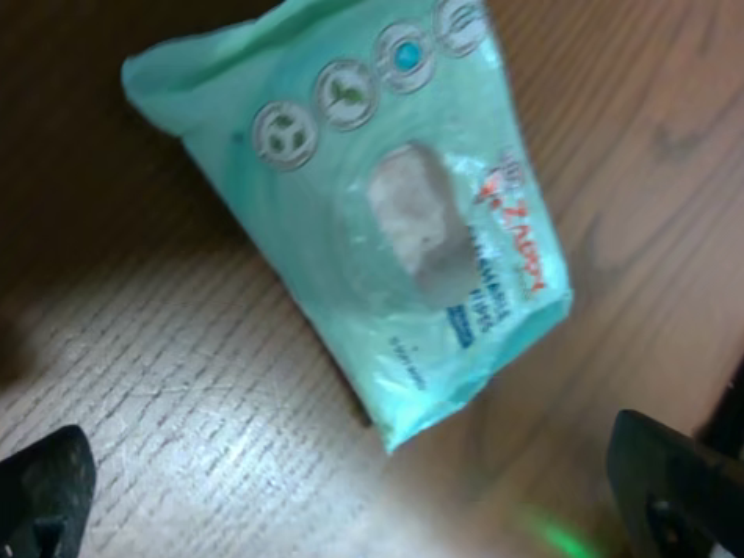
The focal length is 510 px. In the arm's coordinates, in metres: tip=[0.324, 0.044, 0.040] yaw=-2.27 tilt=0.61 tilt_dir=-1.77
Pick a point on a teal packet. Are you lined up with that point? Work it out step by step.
Teal packet: at (375, 220)
Spot straight below the gripper: (236, 380)
Offset right in the image ≈ 0.026 m
Offset up in the image ≈ 0.045 m
Image right, in the arm's axes = (cos(yaw), sin(yaw)) = (cos(-2.27), sin(-2.27)) = (-0.644, -0.765)
Image up, in the arm's axes = (-sin(yaw), cos(yaw)) = (0.765, -0.644)
Move = offset right × image right + offset up × image up = 0.026 × (-0.644, -0.765) + 0.045 × (0.765, -0.644) = (0.018, -0.049) m
Goal = tip + move = (0.324, 0.044) + (0.018, -0.049) = (0.342, -0.005) m
Length of the move = √(0.018² + (-0.049)²) = 0.052 m
Lined up (within 0.02 m)? 0.052 ≥ 0.02, so no
